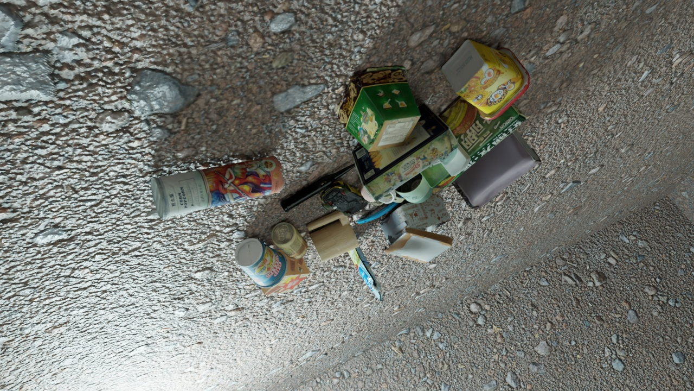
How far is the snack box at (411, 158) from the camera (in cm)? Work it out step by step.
Endpoints: (361, 183), (447, 126)
True size ≈ 19.7 cm
Size in the image = √((447 − 361)² + (183 − 126)²) = 103 px
Focal length ≈ 500 px
Depth = focal length × true size ÷ size in the image = 500 × 19.7 ÷ 103 = 95.6 cm
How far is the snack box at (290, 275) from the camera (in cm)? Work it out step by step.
Endpoints: (283, 252), (265, 294)
True size ≈ 11.8 cm
Size in the image = √((283 − 265)² + (294 − 252)²) = 46 px
Depth = focal length × true size ÷ size in the image = 500 × 11.8 ÷ 46 = 128.3 cm
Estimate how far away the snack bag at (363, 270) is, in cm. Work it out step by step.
Endpoints: (353, 249), (381, 300)
True size ≈ 16.0 cm
Size in the image = √((381 − 353)² + (300 − 249)²) = 58 px
Depth = focal length × true size ÷ size in the image = 500 × 16.0 ÷ 58 = 137.9 cm
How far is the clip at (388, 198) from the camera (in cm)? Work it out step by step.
Endpoints: (376, 200), (403, 198)
True size ≈ 6.8 cm
Size in the image = √((403 − 376)² + (200 − 198)²) = 27 px
Depth = focal length × true size ÷ size in the image = 500 × 6.8 ÷ 27 = 125.9 cm
